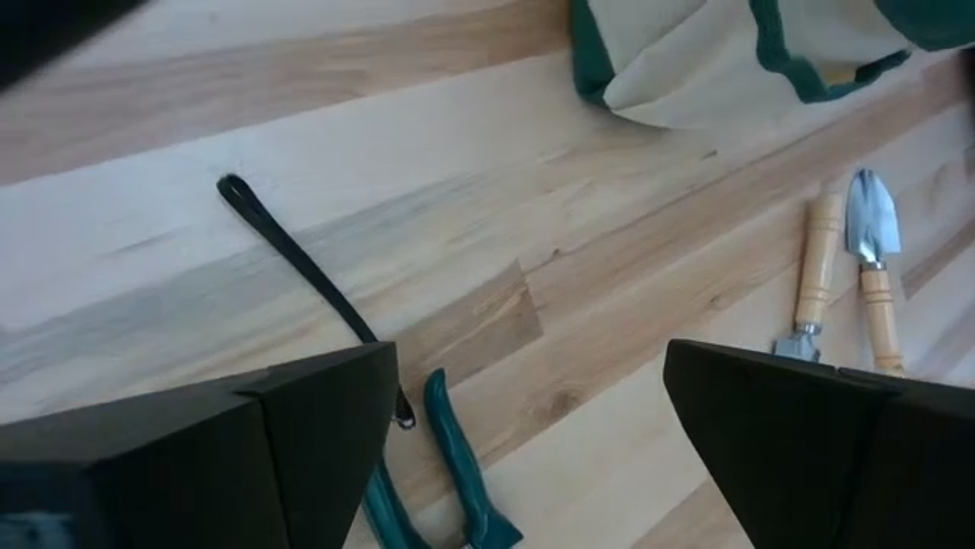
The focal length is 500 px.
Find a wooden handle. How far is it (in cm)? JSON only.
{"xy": [827, 205], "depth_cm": 34.2}
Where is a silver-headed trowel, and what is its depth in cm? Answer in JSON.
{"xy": [872, 229], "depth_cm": 37.3}
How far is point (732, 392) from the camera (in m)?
0.090
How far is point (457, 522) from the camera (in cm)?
22.2
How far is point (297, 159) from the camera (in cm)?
19.7
